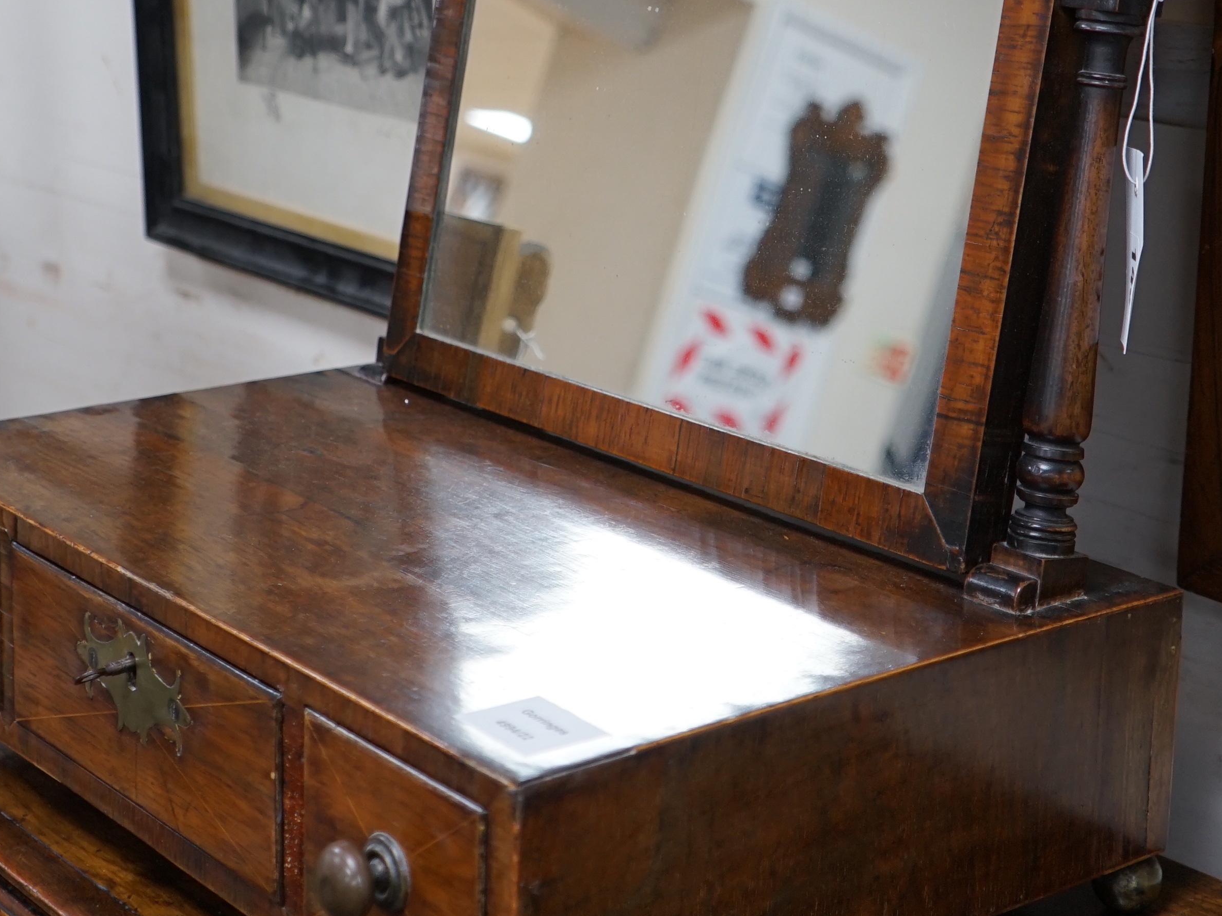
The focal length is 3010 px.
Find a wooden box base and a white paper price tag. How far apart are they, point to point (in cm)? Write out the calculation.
Wooden box base: at (558, 627), depth ≈ 105.8 cm
White paper price tag: at (1133, 232), depth ≈ 113.0 cm
Offset across the image ≈ 25.6 cm
Depth offset = 113.0 − 105.8 = 7.2 cm
Straight-line distance = √(offset across the image² + depth offset²) = √(25.6² + 7.2²) = 26.6 cm
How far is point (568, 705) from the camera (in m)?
1.00
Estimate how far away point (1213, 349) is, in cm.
119.9
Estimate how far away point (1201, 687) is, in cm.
124.8
